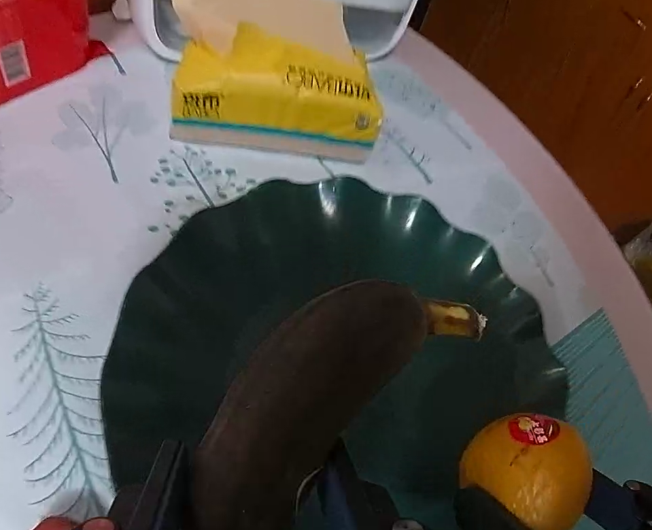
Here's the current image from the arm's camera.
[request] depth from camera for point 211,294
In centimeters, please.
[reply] 19.0 centimeters, roughly.
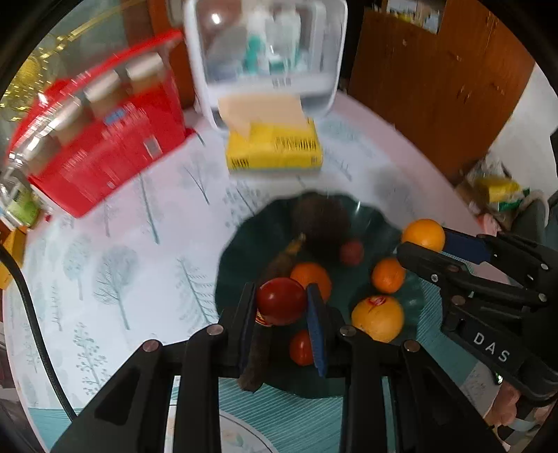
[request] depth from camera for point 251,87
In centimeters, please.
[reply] 26.1 centimeters, roughly.
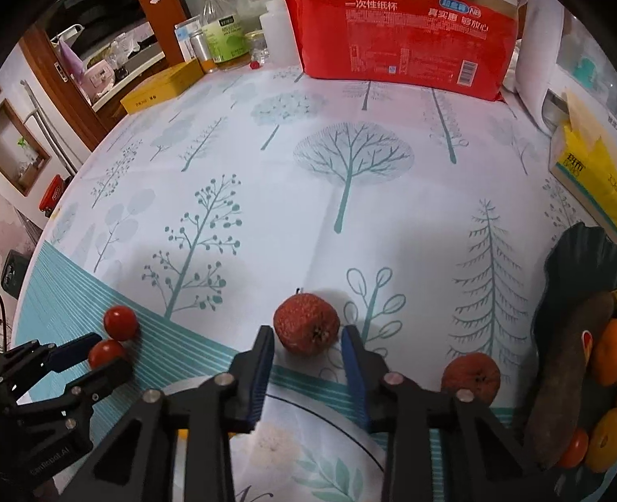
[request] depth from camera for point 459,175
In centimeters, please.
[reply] 16.5 centimeters, roughly.
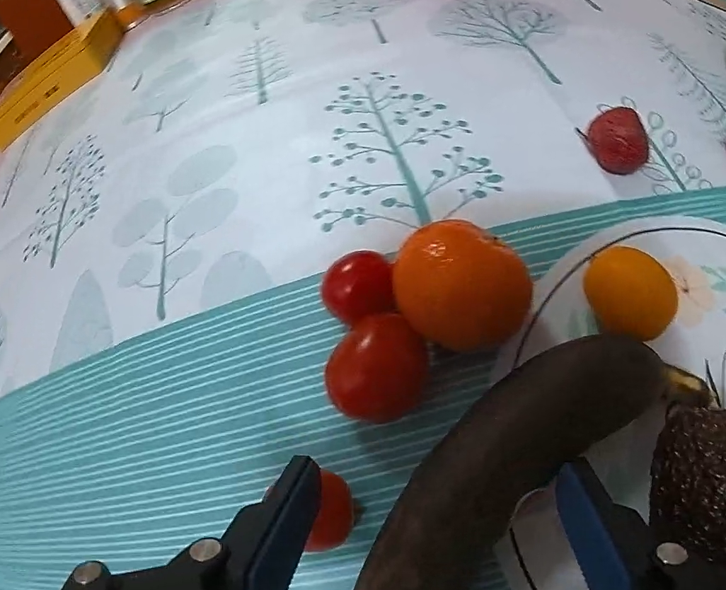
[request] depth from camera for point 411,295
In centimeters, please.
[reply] 12.7 centimeters, roughly.
